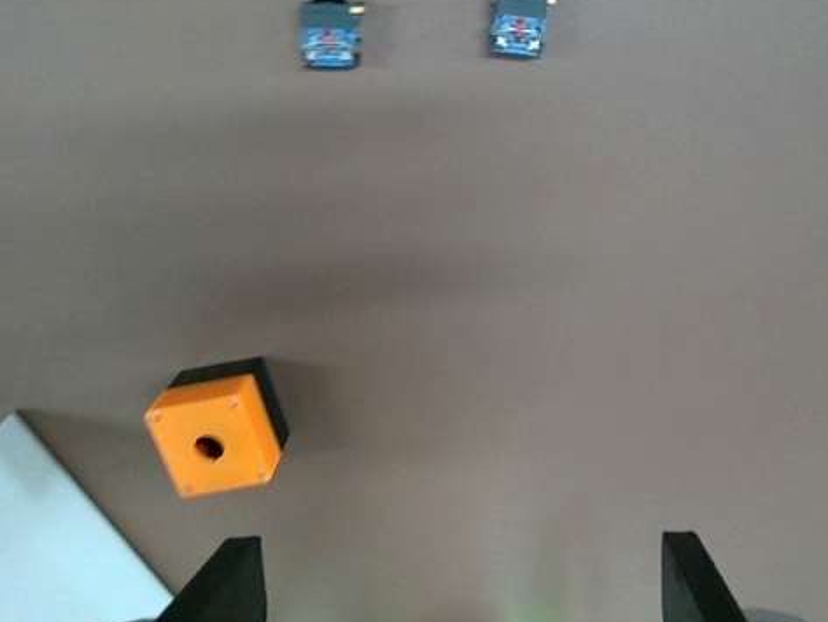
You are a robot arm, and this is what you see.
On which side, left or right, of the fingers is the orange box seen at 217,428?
left

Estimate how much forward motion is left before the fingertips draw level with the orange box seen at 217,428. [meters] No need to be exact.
0.33

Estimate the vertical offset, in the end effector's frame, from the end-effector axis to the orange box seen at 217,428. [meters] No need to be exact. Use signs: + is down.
0.07

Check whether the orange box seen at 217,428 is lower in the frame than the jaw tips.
no

